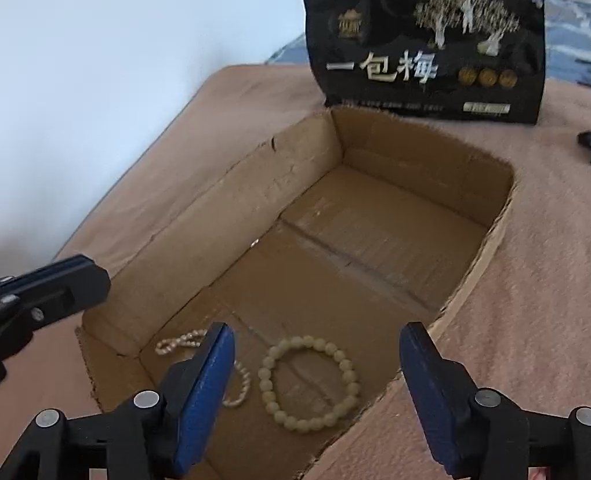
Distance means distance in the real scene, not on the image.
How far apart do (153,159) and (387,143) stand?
0.306 metres

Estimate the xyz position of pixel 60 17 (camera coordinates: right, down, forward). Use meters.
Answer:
(-0.288, -0.264, 0.297)

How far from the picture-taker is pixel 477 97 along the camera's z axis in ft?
0.937

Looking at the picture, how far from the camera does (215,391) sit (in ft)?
0.309

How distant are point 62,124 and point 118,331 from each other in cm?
28.9

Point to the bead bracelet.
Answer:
(310,391)

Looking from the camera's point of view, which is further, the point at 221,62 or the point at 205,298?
the point at 221,62

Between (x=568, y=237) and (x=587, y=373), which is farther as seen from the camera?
(x=568, y=237)

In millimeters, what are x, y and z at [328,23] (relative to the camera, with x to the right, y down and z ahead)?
(30, -214, 306)

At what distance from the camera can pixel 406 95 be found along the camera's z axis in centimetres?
31.8

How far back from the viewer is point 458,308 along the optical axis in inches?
7.08

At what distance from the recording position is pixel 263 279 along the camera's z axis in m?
0.256

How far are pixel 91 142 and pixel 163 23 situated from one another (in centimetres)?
20.1

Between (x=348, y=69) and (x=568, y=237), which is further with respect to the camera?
(x=348, y=69)

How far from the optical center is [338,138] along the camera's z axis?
0.963 feet

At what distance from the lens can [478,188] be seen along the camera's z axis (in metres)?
0.212

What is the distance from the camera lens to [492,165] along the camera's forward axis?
189 mm

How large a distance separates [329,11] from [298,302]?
27.4cm
